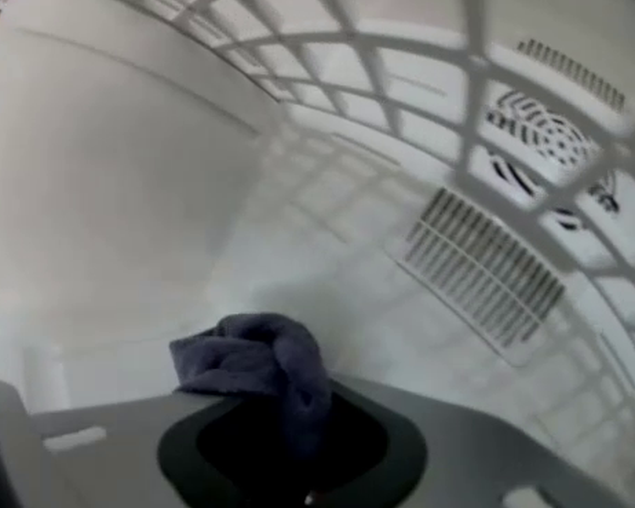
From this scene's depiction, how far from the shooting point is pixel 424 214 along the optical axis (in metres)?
0.103

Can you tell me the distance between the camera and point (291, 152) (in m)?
0.144

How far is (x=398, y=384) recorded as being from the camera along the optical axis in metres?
0.104

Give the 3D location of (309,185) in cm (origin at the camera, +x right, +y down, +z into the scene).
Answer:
(-0.5, -4.6, 13.6)

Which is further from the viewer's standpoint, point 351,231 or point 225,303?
point 225,303

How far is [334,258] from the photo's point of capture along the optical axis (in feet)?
0.414

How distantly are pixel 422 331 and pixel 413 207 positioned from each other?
0.065 meters

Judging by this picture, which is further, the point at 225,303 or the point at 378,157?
the point at 225,303

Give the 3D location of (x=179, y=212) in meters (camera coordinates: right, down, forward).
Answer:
(-0.104, -0.033, 0.137)

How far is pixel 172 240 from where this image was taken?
0.143m

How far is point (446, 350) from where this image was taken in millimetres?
94

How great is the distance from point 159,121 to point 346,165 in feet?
0.386

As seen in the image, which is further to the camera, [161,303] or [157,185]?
[161,303]

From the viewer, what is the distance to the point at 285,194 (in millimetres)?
144

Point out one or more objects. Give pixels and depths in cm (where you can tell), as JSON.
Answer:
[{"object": "slotted vent", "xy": [485, 267], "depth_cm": 8.7}, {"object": "dark blue cloth", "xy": [259, 361]}]

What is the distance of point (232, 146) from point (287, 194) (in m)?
0.058

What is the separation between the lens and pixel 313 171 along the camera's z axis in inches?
5.30
